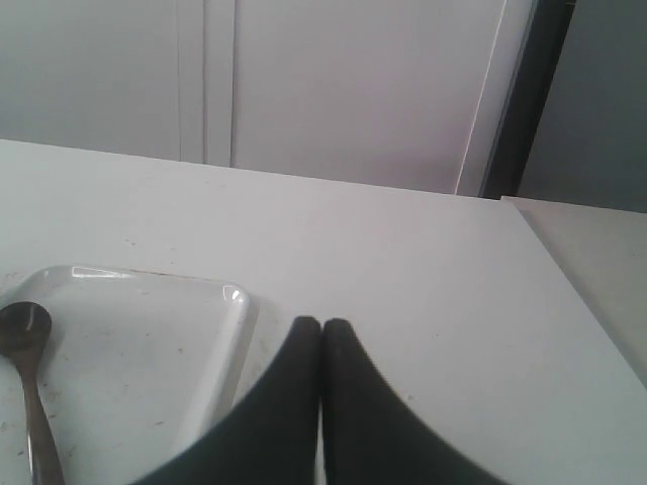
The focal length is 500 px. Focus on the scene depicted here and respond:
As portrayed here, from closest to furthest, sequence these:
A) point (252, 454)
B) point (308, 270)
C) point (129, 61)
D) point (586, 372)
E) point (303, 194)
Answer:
1. point (252, 454)
2. point (586, 372)
3. point (308, 270)
4. point (303, 194)
5. point (129, 61)

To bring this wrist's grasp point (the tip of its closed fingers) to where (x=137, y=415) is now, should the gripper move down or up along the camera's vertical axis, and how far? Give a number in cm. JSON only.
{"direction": "down", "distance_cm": 10.0}

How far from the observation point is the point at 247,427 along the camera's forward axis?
0.069 metres

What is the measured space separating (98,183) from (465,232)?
1.637 ft

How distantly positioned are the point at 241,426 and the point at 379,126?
2.763 feet

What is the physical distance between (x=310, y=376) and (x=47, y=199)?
0.643 m

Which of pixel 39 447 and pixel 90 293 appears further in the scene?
pixel 90 293

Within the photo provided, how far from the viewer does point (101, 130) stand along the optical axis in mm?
932

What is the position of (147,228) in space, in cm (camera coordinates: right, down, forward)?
(-20.4, 1.0, 58.2)

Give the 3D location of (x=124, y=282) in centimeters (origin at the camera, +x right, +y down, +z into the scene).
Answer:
(-19.0, 6.0, 48.3)

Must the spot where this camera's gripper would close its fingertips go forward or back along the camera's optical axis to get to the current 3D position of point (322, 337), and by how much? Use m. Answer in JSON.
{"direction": "back", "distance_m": 0.021}

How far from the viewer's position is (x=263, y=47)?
849mm

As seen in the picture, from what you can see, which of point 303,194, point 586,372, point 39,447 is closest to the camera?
point 39,447

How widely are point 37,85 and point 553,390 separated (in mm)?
943

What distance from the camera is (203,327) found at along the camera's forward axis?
43.2cm

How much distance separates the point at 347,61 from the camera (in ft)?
2.766

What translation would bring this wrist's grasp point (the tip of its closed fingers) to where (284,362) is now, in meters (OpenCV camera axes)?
(-0.006, -0.006, -0.031)

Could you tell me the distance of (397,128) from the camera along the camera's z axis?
0.880 metres

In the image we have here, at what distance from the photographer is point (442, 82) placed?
0.841 metres

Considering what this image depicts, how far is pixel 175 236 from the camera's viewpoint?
57.1cm

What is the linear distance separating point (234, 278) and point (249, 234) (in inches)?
3.79

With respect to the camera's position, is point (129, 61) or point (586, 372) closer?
point (586, 372)

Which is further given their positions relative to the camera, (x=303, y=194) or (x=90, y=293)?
(x=303, y=194)

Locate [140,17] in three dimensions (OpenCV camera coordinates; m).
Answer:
(-0.306, -0.341, 0.843)

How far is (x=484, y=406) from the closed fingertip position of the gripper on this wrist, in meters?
0.303

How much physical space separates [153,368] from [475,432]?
0.791 ft

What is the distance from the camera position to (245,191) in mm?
707
